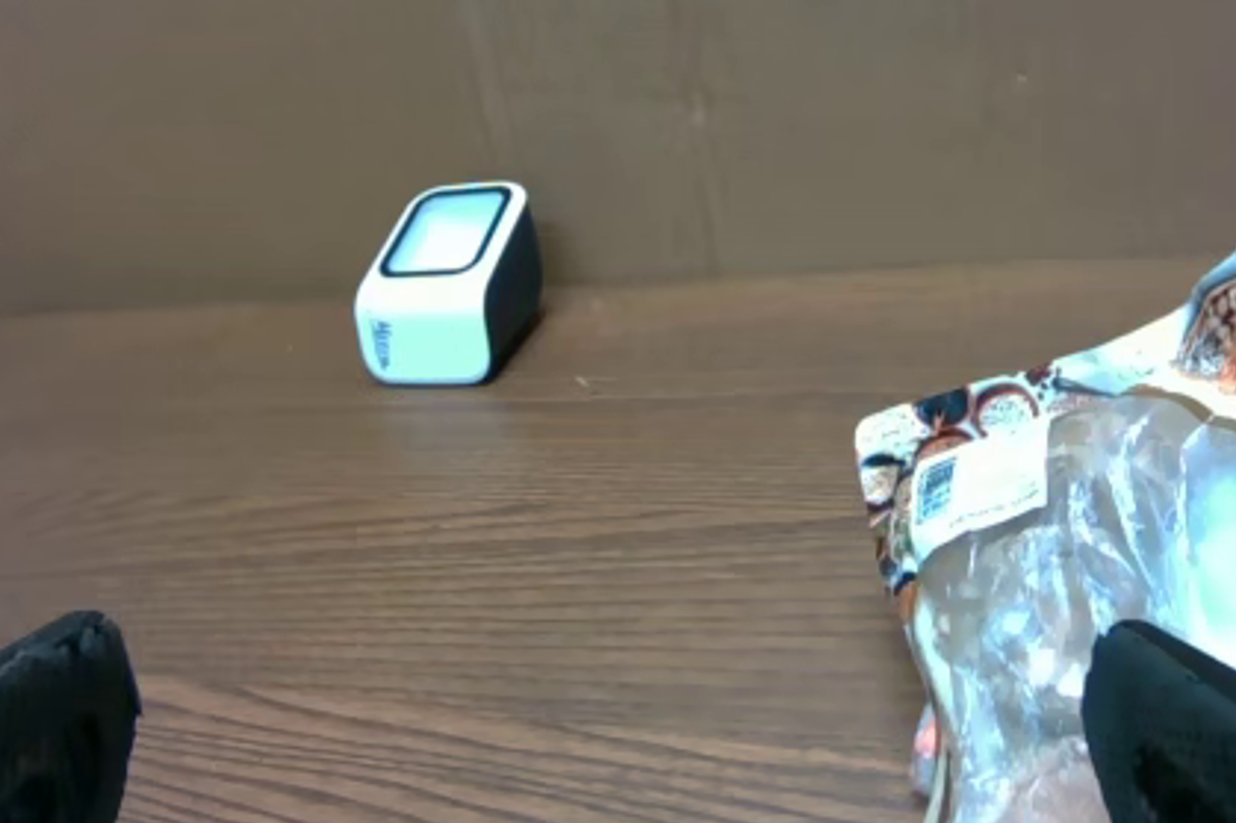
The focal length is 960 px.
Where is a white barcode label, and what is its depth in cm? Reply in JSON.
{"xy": [983, 479], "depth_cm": 26.7}
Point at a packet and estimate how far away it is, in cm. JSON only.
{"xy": [1116, 485], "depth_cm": 23.7}
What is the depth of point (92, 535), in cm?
49.8
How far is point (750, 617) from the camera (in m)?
0.354
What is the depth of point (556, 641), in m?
0.362
